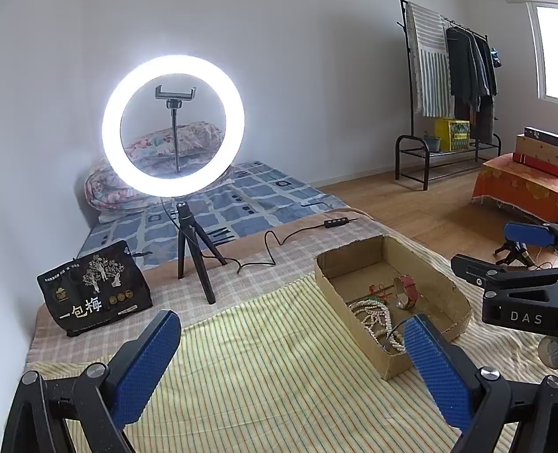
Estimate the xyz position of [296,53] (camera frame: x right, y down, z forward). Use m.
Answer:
(0.109, -1.202, 1.601)

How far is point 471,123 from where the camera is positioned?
190.4 cm

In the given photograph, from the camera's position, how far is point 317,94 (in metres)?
1.78

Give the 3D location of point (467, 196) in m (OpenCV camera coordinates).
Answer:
(1.367, -0.236, 1.621)

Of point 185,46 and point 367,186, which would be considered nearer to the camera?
point 185,46

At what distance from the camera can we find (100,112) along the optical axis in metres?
1.29

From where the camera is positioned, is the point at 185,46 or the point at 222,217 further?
the point at 185,46

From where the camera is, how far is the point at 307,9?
58.10 inches

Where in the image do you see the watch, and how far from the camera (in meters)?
(406, 292), 0.393 meters

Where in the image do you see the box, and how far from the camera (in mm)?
(360, 338), 354 mm

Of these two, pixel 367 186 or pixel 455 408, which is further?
pixel 367 186

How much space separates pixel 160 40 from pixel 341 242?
1.60m

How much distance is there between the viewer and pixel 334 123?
1.92 meters

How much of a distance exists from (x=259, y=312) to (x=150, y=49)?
65.29 inches

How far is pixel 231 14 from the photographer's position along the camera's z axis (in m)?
1.34

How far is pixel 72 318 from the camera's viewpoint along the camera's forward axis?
16.52 inches

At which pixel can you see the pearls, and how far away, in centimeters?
(373, 316), 41.0 centimeters

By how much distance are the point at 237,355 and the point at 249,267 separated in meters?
0.25

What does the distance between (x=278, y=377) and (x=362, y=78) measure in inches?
84.39

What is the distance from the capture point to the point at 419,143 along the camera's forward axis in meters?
2.00
